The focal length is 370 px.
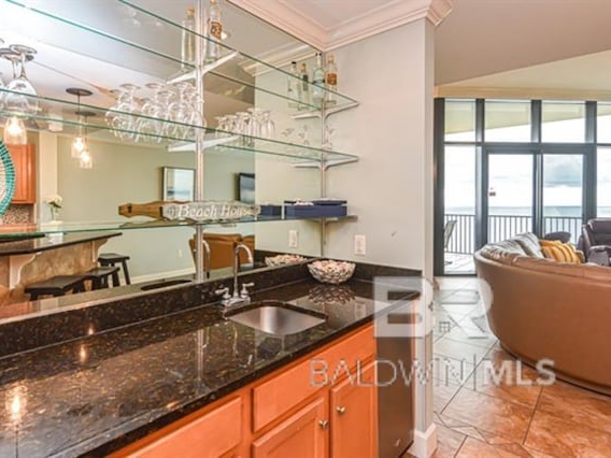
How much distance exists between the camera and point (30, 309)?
4.04 ft

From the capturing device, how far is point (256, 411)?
108cm

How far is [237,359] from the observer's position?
1.13 metres

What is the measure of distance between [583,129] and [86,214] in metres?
7.94

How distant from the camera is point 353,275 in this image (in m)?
2.26

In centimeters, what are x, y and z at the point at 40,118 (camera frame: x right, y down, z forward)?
(-91, -38, 125)

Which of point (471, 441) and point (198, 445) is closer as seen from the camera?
point (198, 445)

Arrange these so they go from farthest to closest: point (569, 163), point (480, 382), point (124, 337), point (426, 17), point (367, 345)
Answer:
point (569, 163)
point (480, 382)
point (426, 17)
point (367, 345)
point (124, 337)

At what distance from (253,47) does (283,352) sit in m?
1.90

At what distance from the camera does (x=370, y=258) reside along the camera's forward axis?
7.29 feet

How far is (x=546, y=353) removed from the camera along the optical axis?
9.09 feet

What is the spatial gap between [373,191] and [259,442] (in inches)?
58.8

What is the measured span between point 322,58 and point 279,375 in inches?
78.7

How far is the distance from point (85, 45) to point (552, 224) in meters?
7.50

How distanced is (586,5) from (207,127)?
7.55ft

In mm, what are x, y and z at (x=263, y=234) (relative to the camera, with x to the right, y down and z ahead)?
(-278, 39, 2400)

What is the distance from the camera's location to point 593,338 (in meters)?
2.51

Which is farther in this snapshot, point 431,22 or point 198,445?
point 431,22

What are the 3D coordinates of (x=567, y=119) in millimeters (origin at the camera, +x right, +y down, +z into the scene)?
(4680, -1951, 6572)

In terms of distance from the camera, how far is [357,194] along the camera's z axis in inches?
89.4

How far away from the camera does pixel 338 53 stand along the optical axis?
7.70 ft

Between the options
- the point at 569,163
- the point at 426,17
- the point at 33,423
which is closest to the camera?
the point at 33,423

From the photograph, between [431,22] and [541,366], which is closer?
[431,22]
